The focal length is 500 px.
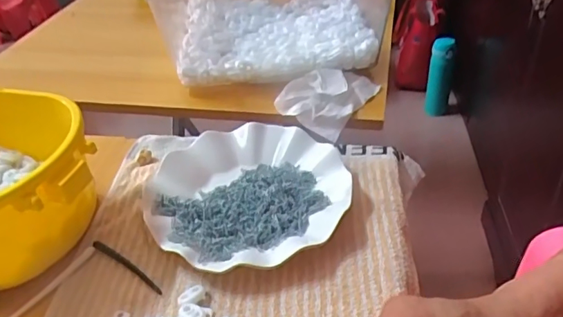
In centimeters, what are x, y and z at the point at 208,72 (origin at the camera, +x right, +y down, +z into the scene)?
(-9.1, -10.7, 61.9)

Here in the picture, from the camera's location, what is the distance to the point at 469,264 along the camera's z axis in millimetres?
1021

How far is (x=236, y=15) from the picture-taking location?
30.16 inches

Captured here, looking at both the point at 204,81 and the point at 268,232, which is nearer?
the point at 268,232

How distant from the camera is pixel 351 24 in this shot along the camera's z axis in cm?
67.8

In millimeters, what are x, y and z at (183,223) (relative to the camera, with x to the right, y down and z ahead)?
(-83, 56, 423)

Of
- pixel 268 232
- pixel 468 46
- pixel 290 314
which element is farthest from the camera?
pixel 468 46

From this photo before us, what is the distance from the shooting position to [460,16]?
1.366 m

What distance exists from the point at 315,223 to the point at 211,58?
1.067 feet

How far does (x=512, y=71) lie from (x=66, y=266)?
110.2 centimetres

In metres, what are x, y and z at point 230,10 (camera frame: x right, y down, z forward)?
(-0.080, -0.231, 0.777)

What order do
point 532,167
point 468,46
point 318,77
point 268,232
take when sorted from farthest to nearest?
point 468,46 > point 532,167 > point 318,77 > point 268,232

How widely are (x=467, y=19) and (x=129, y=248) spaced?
1.174 meters

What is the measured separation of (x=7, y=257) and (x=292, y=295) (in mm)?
212

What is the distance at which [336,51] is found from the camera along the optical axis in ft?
2.043

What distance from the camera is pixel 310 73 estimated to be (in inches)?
24.29

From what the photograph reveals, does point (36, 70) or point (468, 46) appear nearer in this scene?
point (36, 70)

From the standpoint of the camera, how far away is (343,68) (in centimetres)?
62.7

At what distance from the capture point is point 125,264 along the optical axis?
414 millimetres

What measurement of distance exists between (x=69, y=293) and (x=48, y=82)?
0.364 metres

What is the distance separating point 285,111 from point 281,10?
0.258 meters

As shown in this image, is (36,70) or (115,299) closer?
(115,299)

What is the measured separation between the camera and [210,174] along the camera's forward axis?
496 millimetres
